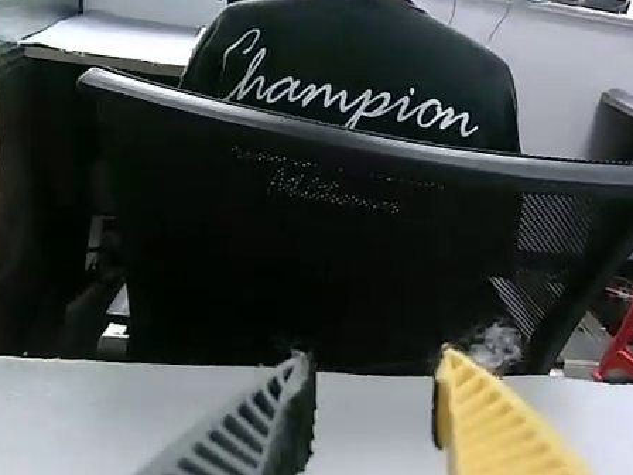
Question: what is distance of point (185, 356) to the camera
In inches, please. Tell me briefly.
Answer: The range from the camera to point (185, 356) is 23.3 in.

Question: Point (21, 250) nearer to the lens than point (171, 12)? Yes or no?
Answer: yes

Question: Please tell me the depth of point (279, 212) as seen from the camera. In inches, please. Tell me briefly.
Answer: Relative to the camera, point (279, 212) sits at a depth of 19.5 in.

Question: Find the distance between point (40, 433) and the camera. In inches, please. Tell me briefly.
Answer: The camera sees point (40, 433) at a depth of 15.1 in.

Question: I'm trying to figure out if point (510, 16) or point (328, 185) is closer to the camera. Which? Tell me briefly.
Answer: Looking at point (510, 16) and point (328, 185), the camera sits closer to point (328, 185).

